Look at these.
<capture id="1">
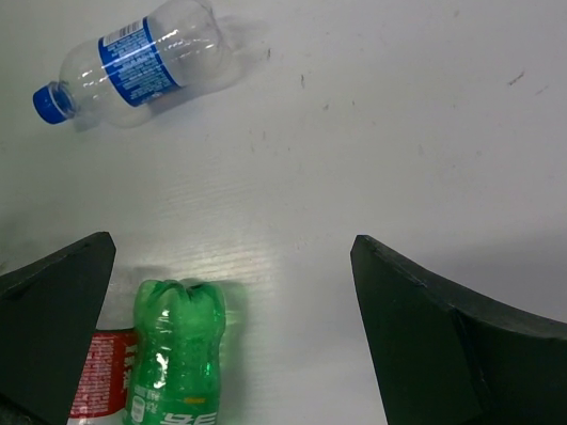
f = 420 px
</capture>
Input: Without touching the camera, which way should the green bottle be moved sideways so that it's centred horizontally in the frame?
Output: right
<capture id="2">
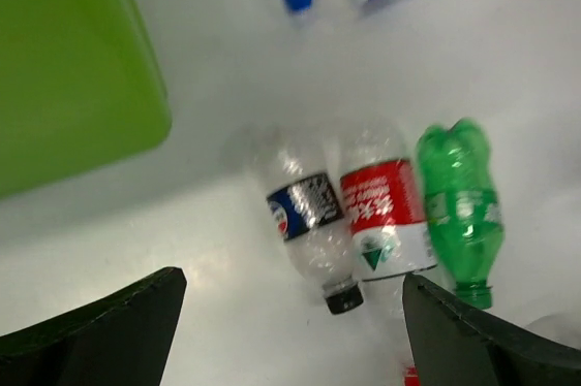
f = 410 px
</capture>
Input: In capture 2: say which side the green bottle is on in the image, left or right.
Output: right
